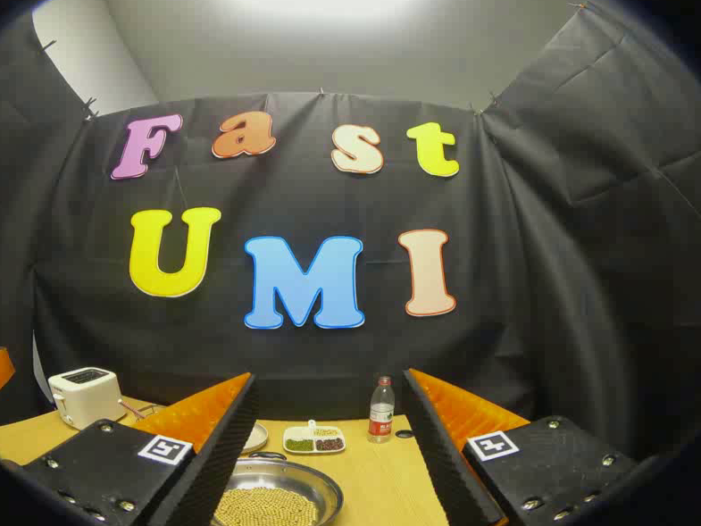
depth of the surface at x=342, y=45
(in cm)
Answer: 159 cm
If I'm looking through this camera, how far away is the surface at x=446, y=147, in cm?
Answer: 104 cm
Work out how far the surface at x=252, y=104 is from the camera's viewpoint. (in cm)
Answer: 99 cm
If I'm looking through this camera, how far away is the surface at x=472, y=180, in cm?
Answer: 100 cm
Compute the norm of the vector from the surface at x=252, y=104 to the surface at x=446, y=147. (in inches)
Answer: 33 in
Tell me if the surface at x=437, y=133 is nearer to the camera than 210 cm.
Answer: yes
